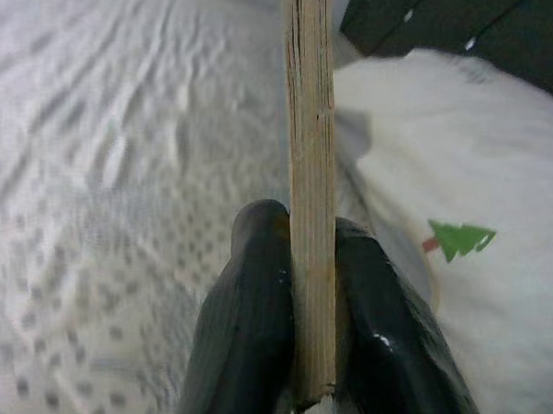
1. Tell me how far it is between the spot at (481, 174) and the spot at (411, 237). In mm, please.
approx 85 millimeters
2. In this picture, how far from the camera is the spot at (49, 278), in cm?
Maybe 25.9 centimeters.
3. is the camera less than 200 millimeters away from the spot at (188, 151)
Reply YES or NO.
NO
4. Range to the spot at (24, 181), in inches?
12.5 inches or so.
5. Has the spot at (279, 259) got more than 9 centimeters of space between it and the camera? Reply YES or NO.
NO
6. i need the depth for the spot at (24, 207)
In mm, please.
Close to 298 millimeters.
